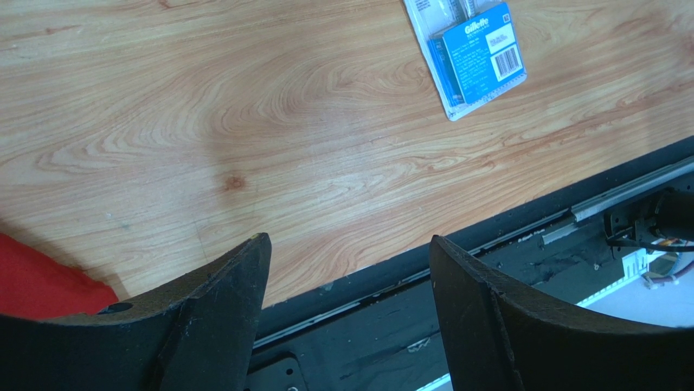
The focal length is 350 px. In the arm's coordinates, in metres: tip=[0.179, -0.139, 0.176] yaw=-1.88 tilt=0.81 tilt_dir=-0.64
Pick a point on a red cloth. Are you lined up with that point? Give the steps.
Red cloth: pixel (46, 289)
Where the gripper would land if lowered straight down: (288, 198)
Error right in the picture ≈ -0.169 m
Error up in the picture ≈ -0.055 m
Picture right, in the arm's axes = (cos(yaw), sin(yaw)) = (cos(-1.88), sin(-1.88)) = (-0.304, -0.953)
Picture up, in the arm's axes = (-sin(yaw), cos(yaw)) = (0.953, -0.304)
Move = error right × picture right + error up × picture up = -0.169 × (-0.304, -0.953) + (-0.055) × (0.953, -0.304) = (-0.001, 0.178) m
Goal = tip + move = (0.179, -0.139) + (-0.001, 0.178) = (0.178, 0.039) m
Distance to move = √((-0.001)² + 0.178²) = 0.178 m
Lined up (within 0.02 m)? 0.178 ≥ 0.02, so no
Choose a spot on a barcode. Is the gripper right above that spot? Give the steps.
Barcode: pixel (505, 61)
Where the gripper would land if lowered straight down: (288, 198)
Error right in the picture ≈ 0.206 m
Error up in the picture ≈ 0.130 m
Picture right, in the arm's axes = (cos(yaw), sin(yaw)) = (cos(-1.88), sin(-1.88)) = (-0.304, -0.953)
Picture up, in the arm's axes = (-sin(yaw), cos(yaw)) = (0.953, -0.304)
Move = error right × picture right + error up × picture up = 0.206 × (-0.304, -0.953) + 0.130 × (0.953, -0.304) = (0.061, -0.236) m
Goal = tip + move = (0.179, -0.139) + (0.061, -0.236) = (0.240, -0.375) m
Distance to move = √(0.061² + (-0.236)²) = 0.244 m
Lined up (within 0.02 m)? 0.244 ≥ 0.02, so no
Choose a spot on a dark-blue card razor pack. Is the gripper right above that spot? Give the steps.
Dark-blue card razor pack: pixel (463, 29)
Where the gripper would land if lowered straight down: (288, 198)
Error right in the picture ≈ 0.155 m
Error up in the picture ≈ 0.152 m
Picture right, in the arm's axes = (cos(yaw), sin(yaw)) = (cos(-1.88), sin(-1.88)) = (-0.304, -0.953)
Picture up, in the arm's axes = (-sin(yaw), cos(yaw)) = (0.953, -0.304)
Move = error right × picture right + error up × picture up = 0.155 × (-0.304, -0.953) + 0.152 × (0.953, -0.304) = (0.098, -0.194) m
Goal = tip + move = (0.179, -0.139) + (0.098, -0.194) = (0.277, -0.333) m
Distance to move = √(0.098² + (-0.194)²) = 0.217 m
Lined up (within 0.02 m)? 0.217 ≥ 0.02, so no
